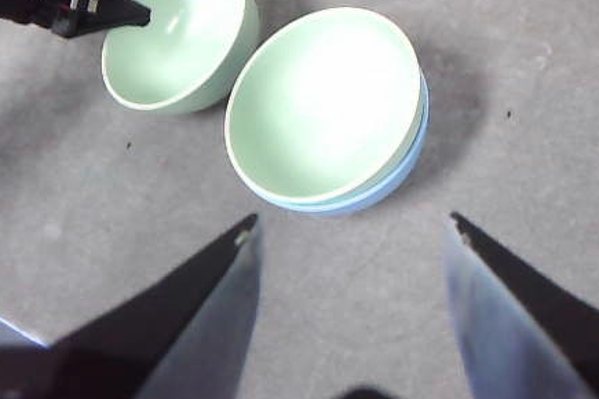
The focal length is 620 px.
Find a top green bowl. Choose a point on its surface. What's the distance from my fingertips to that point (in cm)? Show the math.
Where the fingertips would meet: at (360, 258), depth ≈ 12.3 cm
Top green bowl: at (324, 105), depth ≈ 43.8 cm
Ahead = object depth - fingertip depth = 43.8 - 12.3 = 31.5 cm
Right of the fingertips ≈ -2.3 cm
Down from the fingertips ≈ -3.3 cm
Distance = sqrt(ahead^2 + right^2 + down^2) = sqrt(31.5^2 + (-2.3)^2 + (-3.3)^2) = 31.8 cm
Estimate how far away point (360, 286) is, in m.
0.40
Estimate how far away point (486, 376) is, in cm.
10.5
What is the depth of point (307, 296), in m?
0.40
